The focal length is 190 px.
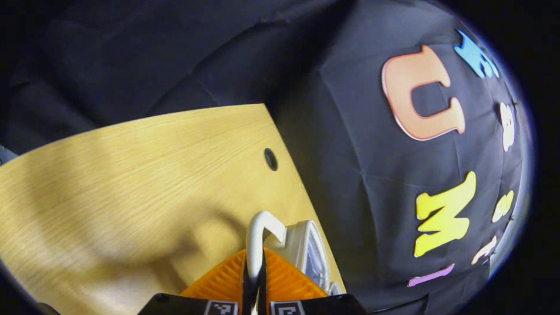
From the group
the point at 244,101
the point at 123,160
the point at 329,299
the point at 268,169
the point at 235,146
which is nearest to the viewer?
the point at 329,299

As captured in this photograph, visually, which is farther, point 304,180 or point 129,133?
point 304,180

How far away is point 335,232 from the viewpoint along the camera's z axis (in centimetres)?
56.3

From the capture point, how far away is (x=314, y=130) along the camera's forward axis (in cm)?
46.5

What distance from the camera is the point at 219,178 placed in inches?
8.48

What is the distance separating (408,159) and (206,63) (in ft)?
2.044

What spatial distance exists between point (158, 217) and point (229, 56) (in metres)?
0.464

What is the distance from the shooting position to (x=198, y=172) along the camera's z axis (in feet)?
0.615

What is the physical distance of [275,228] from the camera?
0.163m

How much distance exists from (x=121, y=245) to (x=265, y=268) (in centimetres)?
10.6

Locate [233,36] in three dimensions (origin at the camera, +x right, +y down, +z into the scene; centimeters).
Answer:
(-10.4, -35.5, 37.0)

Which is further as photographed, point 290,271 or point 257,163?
point 257,163

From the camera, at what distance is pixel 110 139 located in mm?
104

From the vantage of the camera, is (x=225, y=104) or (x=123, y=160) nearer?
(x=123, y=160)

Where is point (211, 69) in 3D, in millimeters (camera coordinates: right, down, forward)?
(-178, -279, 433)

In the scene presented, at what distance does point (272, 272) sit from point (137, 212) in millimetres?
113

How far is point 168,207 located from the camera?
0.449 feet

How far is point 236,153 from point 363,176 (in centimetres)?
36.4

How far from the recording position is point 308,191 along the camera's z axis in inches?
20.95

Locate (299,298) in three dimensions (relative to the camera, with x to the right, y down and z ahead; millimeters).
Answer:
(12, 78, 66)

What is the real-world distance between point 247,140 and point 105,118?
0.545 metres

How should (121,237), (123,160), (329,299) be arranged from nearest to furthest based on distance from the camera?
(329,299) < (121,237) < (123,160)

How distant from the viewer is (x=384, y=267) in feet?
1.823
